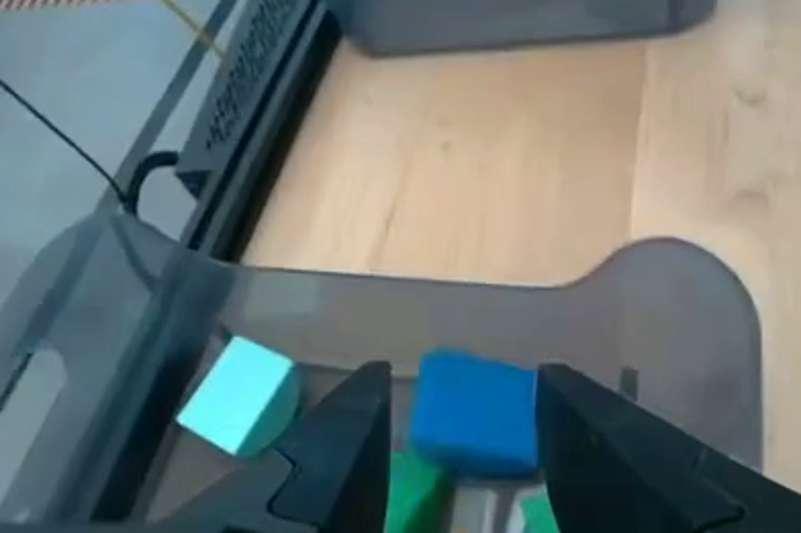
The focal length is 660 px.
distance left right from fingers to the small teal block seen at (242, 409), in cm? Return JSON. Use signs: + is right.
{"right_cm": -6.5}

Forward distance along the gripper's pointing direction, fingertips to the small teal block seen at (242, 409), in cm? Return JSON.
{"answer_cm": 9.6}

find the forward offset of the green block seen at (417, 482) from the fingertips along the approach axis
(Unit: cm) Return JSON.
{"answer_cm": 6.7}

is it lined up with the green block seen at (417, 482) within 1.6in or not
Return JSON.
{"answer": false}

